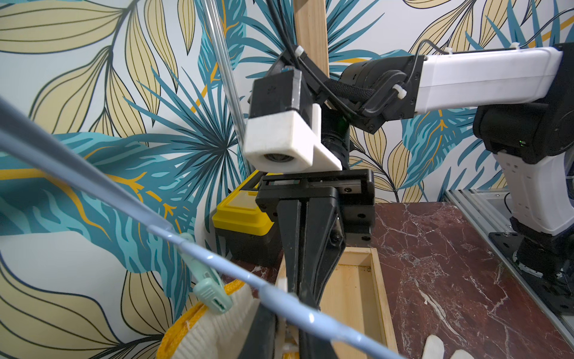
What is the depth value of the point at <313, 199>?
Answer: It's 154 millimeters away.
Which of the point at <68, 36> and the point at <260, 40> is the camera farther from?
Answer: That's the point at <260, 40>.
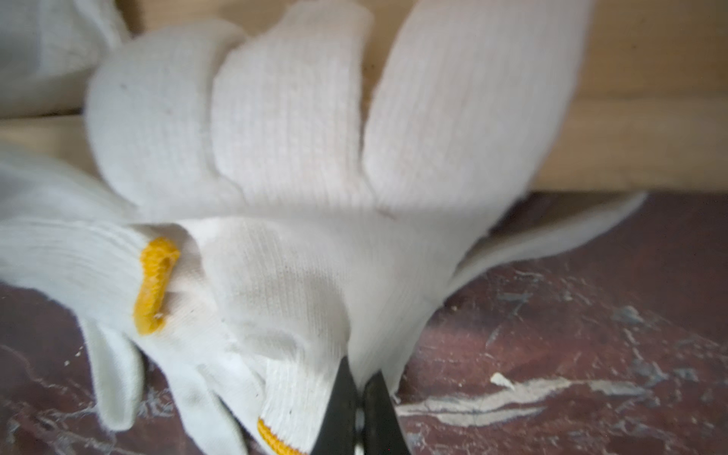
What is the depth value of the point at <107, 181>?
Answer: It's 58 millimeters away.
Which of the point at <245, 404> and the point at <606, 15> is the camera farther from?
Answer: That's the point at <245, 404>.
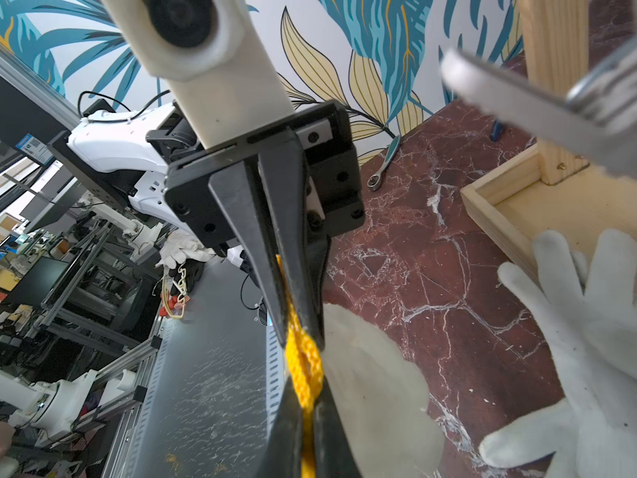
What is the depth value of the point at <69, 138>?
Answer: It's 326 millimeters away.
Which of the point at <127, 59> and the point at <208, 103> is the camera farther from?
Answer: That's the point at <127, 59>.
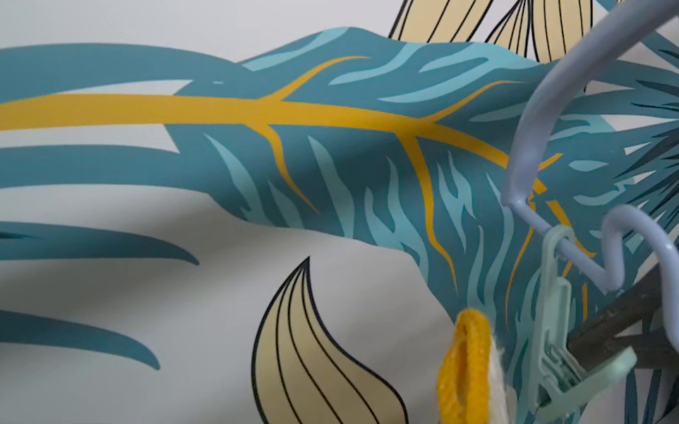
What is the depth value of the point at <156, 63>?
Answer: It's 261 millimeters away.
